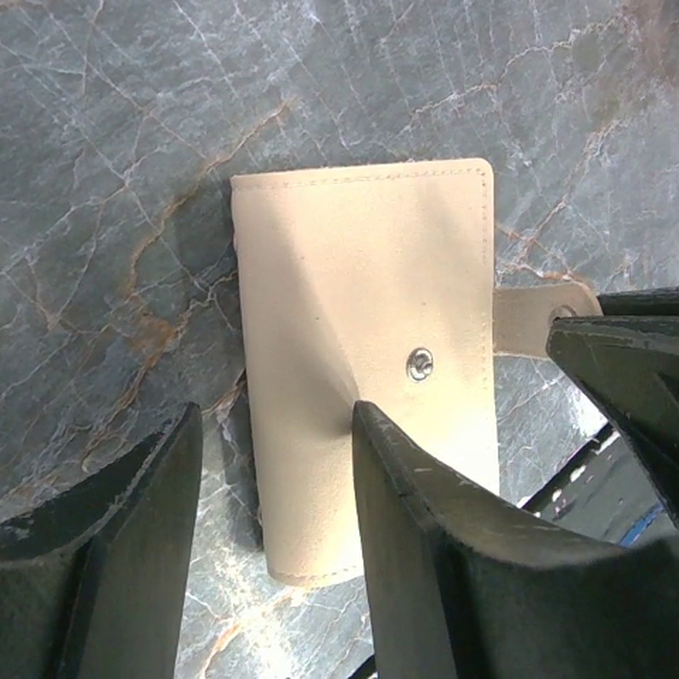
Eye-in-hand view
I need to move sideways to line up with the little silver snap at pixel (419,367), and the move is 3.9 cm to the right.
